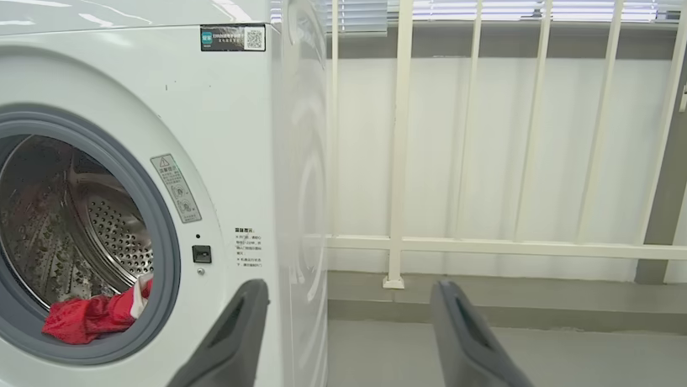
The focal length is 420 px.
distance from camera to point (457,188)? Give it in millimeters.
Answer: Approximately 1480 mm.
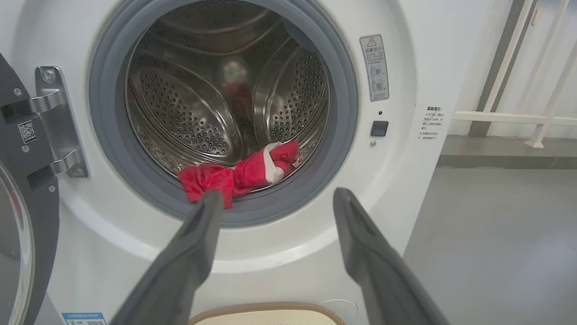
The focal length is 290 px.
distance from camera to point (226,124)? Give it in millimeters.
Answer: Approximately 729 mm.
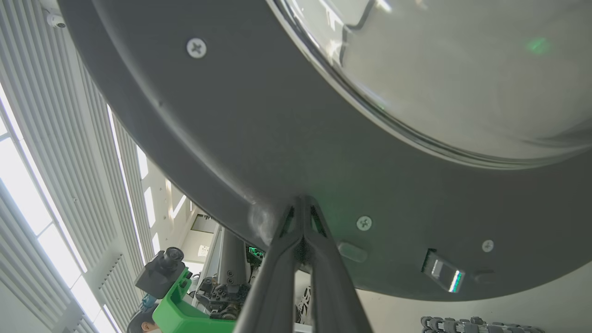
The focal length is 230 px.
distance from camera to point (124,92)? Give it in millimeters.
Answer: Approximately 100 mm.
